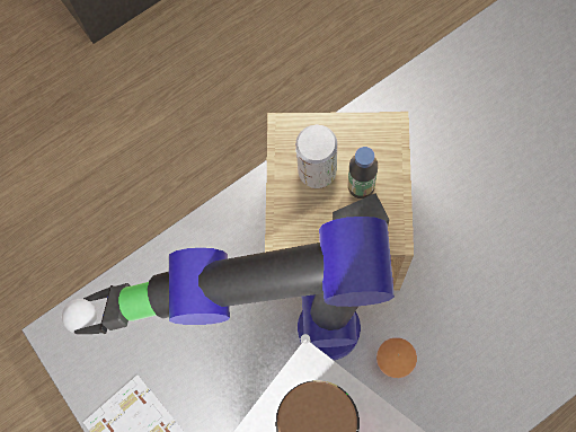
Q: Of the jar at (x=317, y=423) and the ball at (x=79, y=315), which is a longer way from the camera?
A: ball
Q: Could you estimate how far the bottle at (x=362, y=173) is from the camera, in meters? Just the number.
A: 1.25
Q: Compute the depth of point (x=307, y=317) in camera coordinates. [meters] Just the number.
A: 1.38
